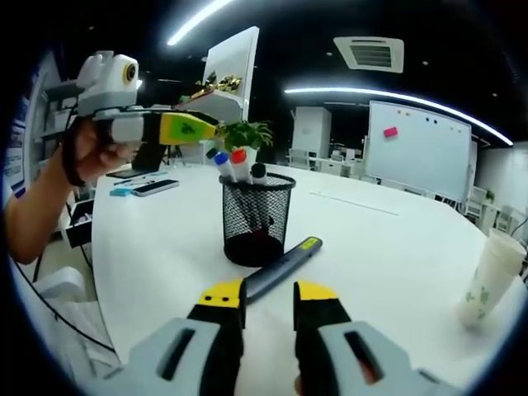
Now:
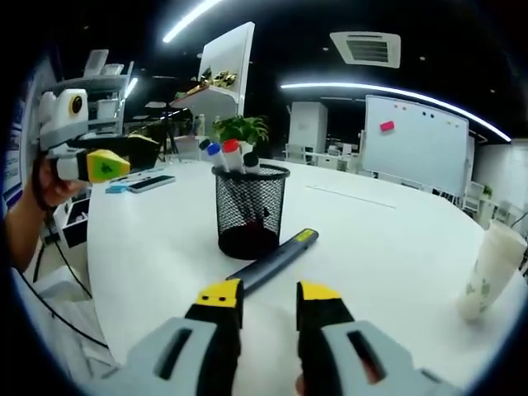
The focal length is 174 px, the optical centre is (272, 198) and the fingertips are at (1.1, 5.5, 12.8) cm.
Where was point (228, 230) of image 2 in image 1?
[234, 237]
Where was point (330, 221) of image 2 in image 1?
[334, 229]
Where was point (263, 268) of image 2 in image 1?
[268, 276]
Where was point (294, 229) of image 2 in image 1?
[299, 237]
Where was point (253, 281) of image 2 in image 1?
[258, 289]
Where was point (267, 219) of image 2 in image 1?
[273, 227]
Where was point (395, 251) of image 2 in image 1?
[397, 258]
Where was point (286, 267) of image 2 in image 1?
[290, 275]
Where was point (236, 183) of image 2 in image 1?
[243, 193]
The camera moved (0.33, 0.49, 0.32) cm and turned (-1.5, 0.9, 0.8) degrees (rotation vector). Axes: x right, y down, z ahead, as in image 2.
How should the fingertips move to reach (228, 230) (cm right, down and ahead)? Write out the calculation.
Same point in image 1: (234, 237)
Lens distortion: small
Corrected for the turn = (234, 237) rotated by (1.5, -0.9, -0.8) degrees = (232, 233)
Parallax in x = 232 - 228 = 4 px, too small to triangulate
Depth ≈ 18.4 cm
Right of the camera = (x - centre x) · depth / focal length = (228 - 272) · 18.4 / 174 = -4.7 cm
Down from the camera = (y - centre y) · depth / focal length = (230 - 198) · 18.4 / 174 = 3.4 cm
Offset = (right, down, depth) - fingertips = (-4.7, 3.4, 18.4) - (1.1, 5.5, 12.8) = (-5.8, -2.1, 5.6) cm
Between the fingers? no
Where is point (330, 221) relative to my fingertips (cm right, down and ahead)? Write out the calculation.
Same point in image 1: (334, 229)
Lens distortion: small
Corrected for the turn = (334, 229) rotated by (1.5, -0.9, -0.8) degrees = (331, 223)
Parallax in y = 223 - 221 = 2 px, too small to triangulate
Depth ≈ 30.8 cm
Right of the camera ≈ 10.8 cm
Down from the camera ≈ 4.3 cm
Offset = (right, down, depth) - fingertips = (10.8, 4.3, 30.8) - (1.1, 5.5, 12.8) = (9.7, -1.2, 18.0) cm
Between the fingers? no
